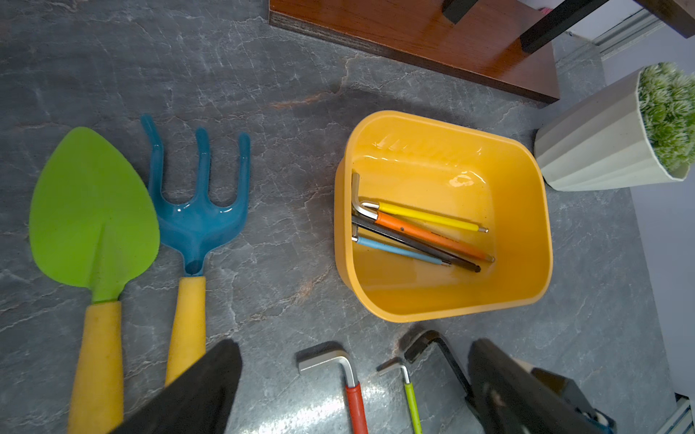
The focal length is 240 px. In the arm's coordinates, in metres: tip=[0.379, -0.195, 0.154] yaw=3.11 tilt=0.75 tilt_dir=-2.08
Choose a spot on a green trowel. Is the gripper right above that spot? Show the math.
Green trowel: at (94, 211)
Going straight down, the gripper lands at: (290, 302)
Offset right in the image ~ -0.140 m
Offset up in the image ~ 0.067 m
Image right, in the arm's axes = (cos(yaw), sin(yaw)) = (cos(3.11), sin(3.11)) = (-1.000, 0.032)
Image up, in the arm's axes = (-sin(yaw), cos(yaw)) = (-0.032, -1.000)
Move = offset right * image right + offset up * image up = -0.140 * (-1.000, 0.032) + 0.067 * (-0.032, -1.000) = (0.138, -0.071) m
Target = tip + move = (0.379, -0.195) + (0.138, -0.071) = (0.517, -0.266) m
Length of the move = sqrt(0.138**2 + (-0.071)**2) = 0.155 m
Lined up (within 0.02 m)? 0.155 >= 0.02, so no
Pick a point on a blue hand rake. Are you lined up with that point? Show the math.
Blue hand rake: at (199, 211)
Going straight down, the gripper lands at: (290, 302)
Offset right in the image ~ -0.076 m
Offset up in the image ~ 0.071 m
Image right, in the arm's axes = (cos(yaw), sin(yaw)) = (cos(3.11), sin(3.11)) = (-1.000, 0.032)
Image up, in the arm's axes = (-sin(yaw), cos(yaw)) = (-0.032, -1.000)
Move = offset right * image right + offset up * image up = -0.076 * (-1.000, 0.032) + 0.071 * (-0.032, -1.000) = (0.074, -0.073) m
Target = tip + move = (0.379, -0.195) + (0.074, -0.073) = (0.453, -0.268) m
Length of the move = sqrt(0.074**2 + (-0.073)**2) = 0.104 m
Lined up (within 0.02 m)? 0.104 >= 0.02, so no
